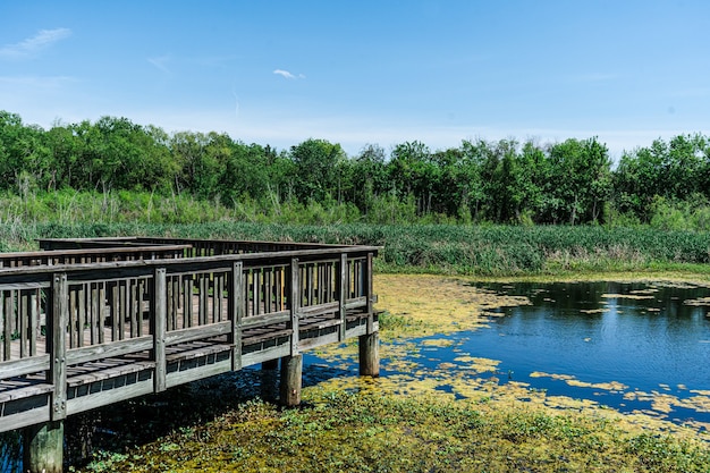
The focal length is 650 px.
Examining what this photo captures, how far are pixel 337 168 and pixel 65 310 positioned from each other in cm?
5665

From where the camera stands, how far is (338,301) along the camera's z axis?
942 cm

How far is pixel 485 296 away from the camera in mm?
19766

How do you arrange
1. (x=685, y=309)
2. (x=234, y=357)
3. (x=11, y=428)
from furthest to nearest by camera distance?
(x=685, y=309) → (x=234, y=357) → (x=11, y=428)

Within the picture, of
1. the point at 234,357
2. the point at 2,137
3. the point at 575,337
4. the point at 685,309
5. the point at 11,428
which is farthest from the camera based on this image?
the point at 2,137

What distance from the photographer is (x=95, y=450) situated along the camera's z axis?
6.82 metres

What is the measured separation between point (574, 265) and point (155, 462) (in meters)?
22.7

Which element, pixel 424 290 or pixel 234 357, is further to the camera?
pixel 424 290

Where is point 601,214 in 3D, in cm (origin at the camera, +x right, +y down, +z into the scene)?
(2029, -177, 5375)

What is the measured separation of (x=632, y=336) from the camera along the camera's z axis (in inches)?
559

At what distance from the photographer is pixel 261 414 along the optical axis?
827cm

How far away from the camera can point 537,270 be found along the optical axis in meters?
25.7

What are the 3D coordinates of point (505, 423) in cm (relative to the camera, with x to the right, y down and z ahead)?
(185, 231, 806)

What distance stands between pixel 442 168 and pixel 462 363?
50987 mm

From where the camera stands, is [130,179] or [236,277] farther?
[130,179]

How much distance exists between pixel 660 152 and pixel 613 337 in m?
50.7

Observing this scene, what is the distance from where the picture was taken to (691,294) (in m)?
20.8

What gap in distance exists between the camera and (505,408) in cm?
873

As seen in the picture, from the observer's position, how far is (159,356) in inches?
263

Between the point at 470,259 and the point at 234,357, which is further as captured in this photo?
the point at 470,259

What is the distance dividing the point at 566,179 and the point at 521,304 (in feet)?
124

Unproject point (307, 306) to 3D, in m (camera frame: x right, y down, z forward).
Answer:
(-0.64, 0.95, 8.84)

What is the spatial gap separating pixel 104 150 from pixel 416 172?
29.6 metres
